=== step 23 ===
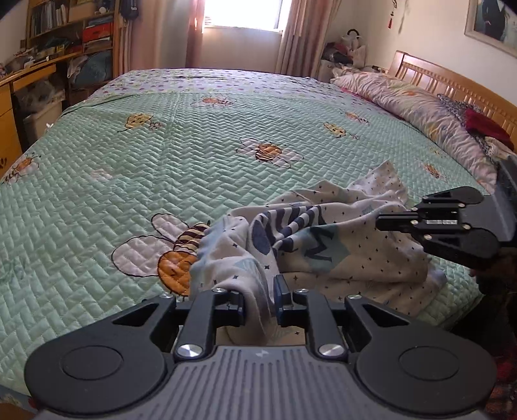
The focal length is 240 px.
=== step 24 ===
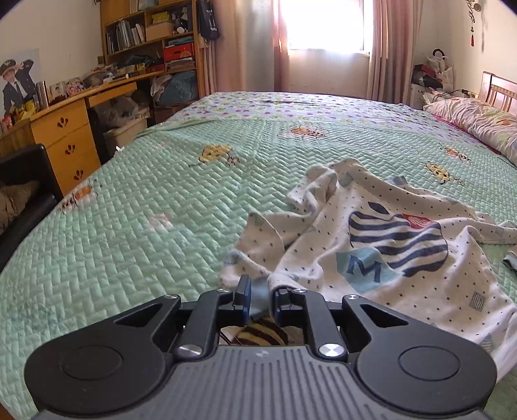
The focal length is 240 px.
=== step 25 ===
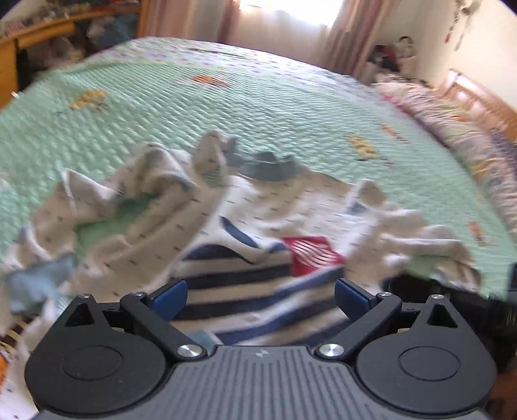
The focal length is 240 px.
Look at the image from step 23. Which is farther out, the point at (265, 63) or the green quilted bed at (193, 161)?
It would be the point at (265, 63).
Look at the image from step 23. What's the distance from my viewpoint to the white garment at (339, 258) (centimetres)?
Maybe 24.0 cm.
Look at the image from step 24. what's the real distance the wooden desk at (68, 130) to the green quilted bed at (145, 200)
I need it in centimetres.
Approximately 102.6 cm.
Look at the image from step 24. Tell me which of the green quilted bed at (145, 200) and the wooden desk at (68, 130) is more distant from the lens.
That would be the wooden desk.
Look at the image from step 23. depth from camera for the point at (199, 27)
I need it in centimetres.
The camera is 166.8 cm from the point at (199, 27).
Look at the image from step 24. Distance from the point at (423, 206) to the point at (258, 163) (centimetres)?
My estimate is 33.8 cm.
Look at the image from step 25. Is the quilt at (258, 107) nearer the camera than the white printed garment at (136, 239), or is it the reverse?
The white printed garment is nearer.
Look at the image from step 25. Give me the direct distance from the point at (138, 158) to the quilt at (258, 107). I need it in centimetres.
Approximately 33.9 cm.
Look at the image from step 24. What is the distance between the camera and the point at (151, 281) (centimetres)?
Approximately 26.2 cm.
